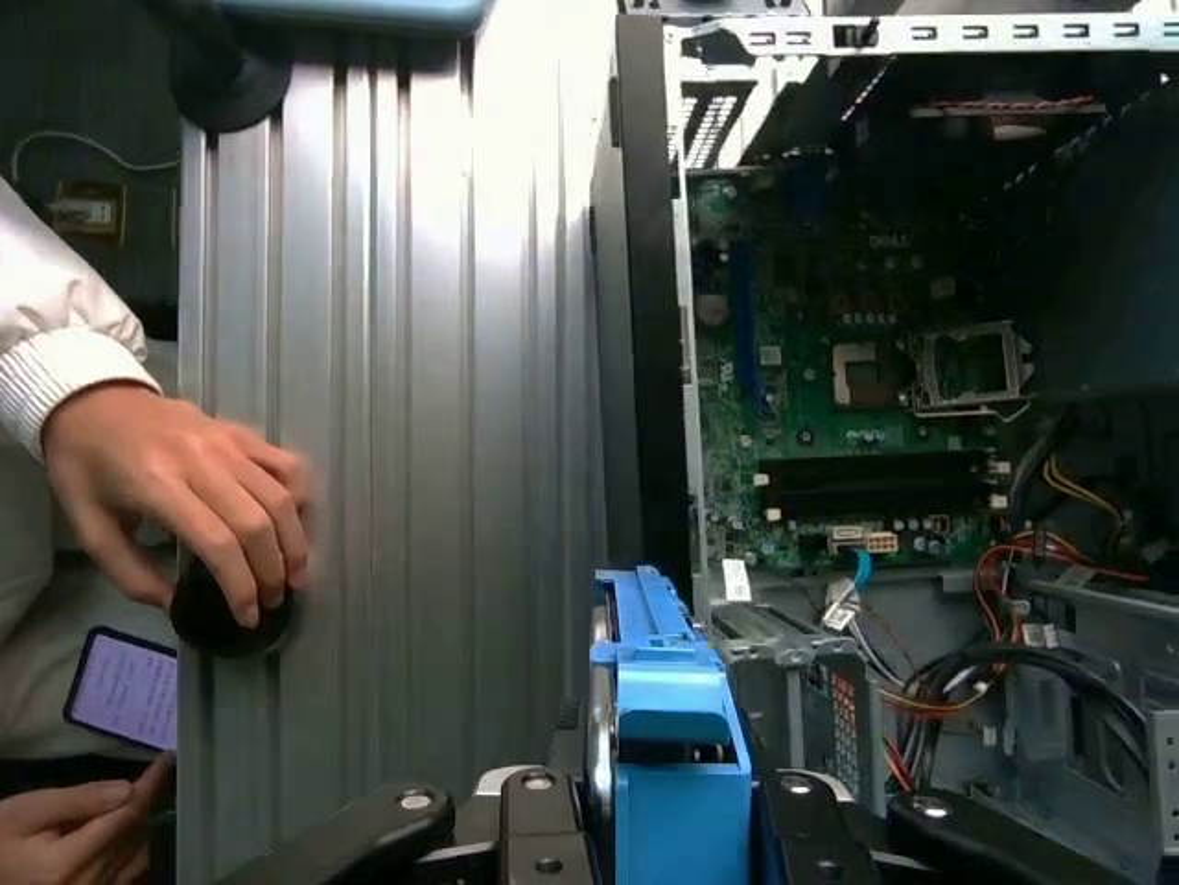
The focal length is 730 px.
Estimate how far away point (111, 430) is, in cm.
39.3
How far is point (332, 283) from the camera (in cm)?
45.4
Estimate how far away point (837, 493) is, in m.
0.442
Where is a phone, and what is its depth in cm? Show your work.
Position in the image: (120, 688)
Edges: (116, 738), (148, 641)
Apparent span = sqrt((148 - 116)**2 + (738 - 641)**2) = 102 px
Actual span ~ 7.8 cm
Depth = focal length * actual span / apparent span = 730 * 7.8 / 102 = 55.8 cm
